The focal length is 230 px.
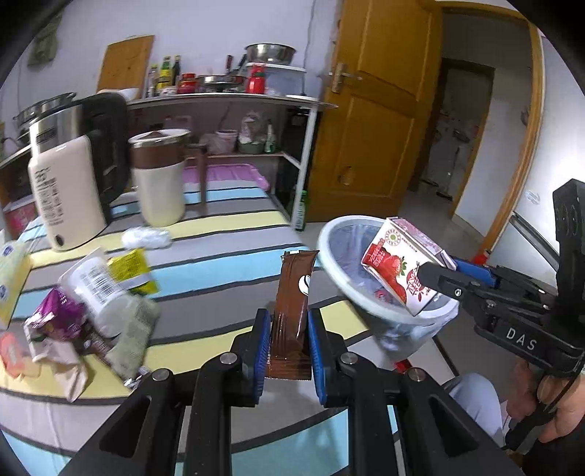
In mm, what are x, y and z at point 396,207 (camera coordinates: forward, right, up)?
(1594, 838, 380)

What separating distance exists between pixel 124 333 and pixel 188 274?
10.8 centimetres

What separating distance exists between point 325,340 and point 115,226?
0.371 m

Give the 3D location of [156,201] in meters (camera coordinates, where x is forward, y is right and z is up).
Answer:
(0.274, -0.191, 0.078)

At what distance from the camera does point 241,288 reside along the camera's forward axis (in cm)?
23.6

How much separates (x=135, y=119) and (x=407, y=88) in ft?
5.136

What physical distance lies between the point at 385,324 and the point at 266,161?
1.314m

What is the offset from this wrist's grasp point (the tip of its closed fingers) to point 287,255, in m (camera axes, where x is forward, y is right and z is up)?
(0.017, -0.001, 0.035)

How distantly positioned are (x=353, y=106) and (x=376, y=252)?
1.171 meters

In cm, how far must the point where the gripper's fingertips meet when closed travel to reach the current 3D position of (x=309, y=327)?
2.2

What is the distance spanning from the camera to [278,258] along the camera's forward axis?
0.286m

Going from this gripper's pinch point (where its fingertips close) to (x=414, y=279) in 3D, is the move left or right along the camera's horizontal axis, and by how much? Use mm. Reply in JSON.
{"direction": "right", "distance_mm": 97}

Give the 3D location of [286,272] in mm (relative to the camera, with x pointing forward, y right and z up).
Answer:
(139, -2, -10)

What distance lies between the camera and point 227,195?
1.339ft

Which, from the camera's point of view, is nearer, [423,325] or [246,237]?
[423,325]

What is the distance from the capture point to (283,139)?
1230 millimetres

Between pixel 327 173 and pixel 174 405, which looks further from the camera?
pixel 327 173

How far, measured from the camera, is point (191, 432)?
0.138 ft

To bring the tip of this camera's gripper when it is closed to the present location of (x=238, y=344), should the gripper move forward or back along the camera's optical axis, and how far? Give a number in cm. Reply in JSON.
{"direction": "back", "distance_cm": 4.2}

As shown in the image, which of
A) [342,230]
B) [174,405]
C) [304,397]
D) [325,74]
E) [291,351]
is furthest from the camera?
[325,74]

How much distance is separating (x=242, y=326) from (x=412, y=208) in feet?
7.723

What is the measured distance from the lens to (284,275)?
5.41 inches

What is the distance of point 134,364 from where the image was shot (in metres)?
0.135

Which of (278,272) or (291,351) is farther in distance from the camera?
(278,272)

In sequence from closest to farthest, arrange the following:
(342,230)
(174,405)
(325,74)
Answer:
(174,405) < (342,230) < (325,74)

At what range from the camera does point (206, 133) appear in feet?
3.365

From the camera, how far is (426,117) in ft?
3.709
